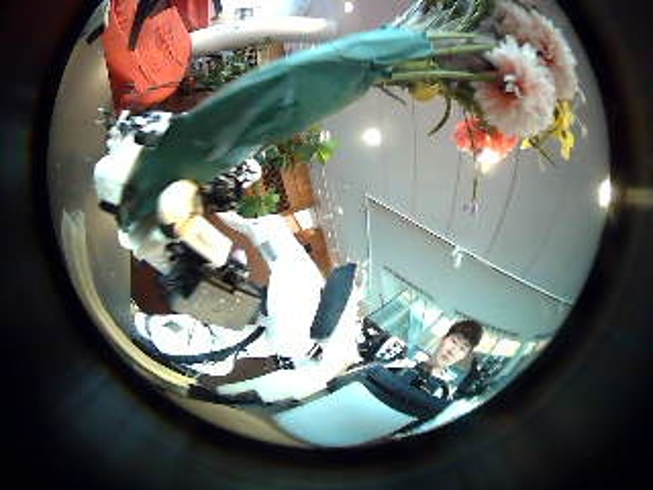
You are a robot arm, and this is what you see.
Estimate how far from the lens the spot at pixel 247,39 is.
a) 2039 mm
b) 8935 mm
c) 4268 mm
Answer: a
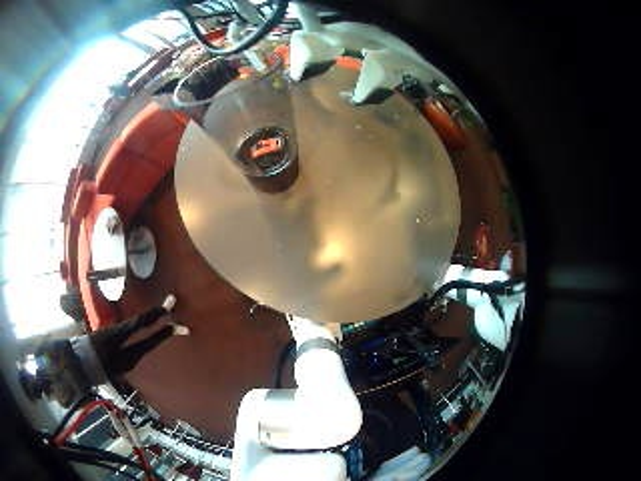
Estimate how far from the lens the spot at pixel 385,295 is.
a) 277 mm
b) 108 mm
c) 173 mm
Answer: a
